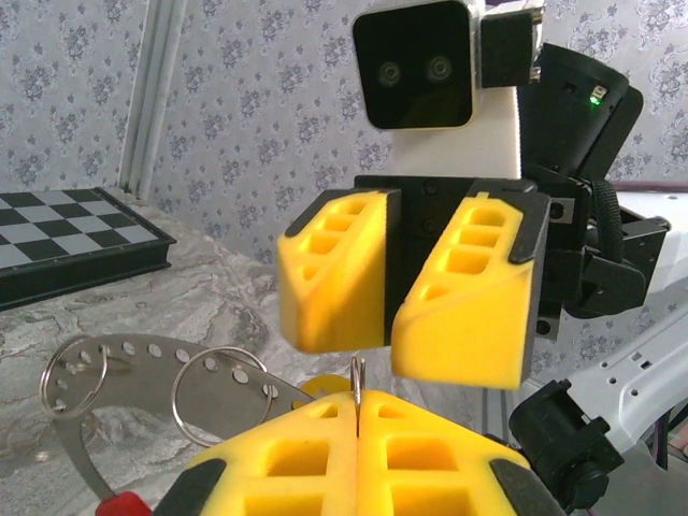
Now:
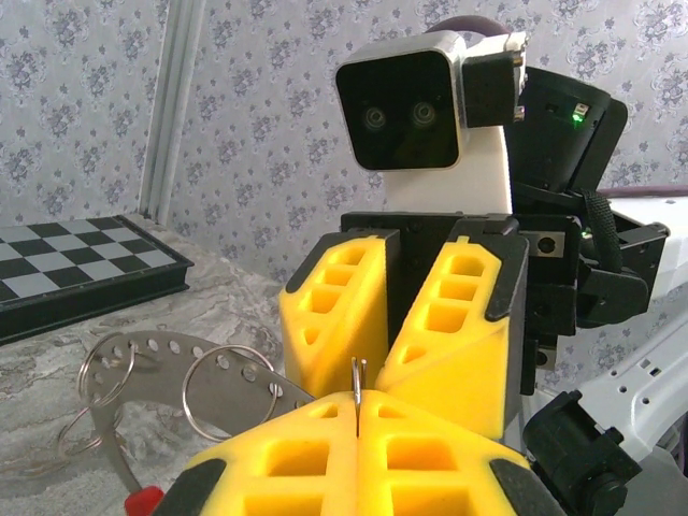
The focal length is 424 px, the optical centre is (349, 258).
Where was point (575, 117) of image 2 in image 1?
[592, 100]
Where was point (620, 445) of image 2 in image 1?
[606, 435]
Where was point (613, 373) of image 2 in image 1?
[603, 364]
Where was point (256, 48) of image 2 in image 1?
[247, 18]
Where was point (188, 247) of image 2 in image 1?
[170, 224]
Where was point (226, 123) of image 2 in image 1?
[213, 95]
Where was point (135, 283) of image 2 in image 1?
[114, 259]
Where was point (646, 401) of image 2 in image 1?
[635, 393]
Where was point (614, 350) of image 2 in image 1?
[596, 342]
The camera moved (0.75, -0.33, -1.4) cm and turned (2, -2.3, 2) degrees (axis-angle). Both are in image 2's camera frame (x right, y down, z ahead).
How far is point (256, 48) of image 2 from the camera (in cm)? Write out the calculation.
Same point in image 1: (247, 18)
Lens distortion: small
Corrected for the turn = (247, 18) rotated by (-2, 2.3, -2) degrees = (259, 42)
Parallax in y = 42 - 48 = -6 px, too small to triangulate
Depth by eye: about 73.0 cm
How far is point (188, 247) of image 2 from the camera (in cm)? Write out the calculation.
Same point in image 1: (170, 224)
Lens distortion: small
Corrected for the turn = (170, 224) rotated by (-2, 2.3, -2) degrees = (189, 245)
Parallax in y = 245 - 247 = -2 px, too small to triangulate
Depth by eye: about 74.8 cm
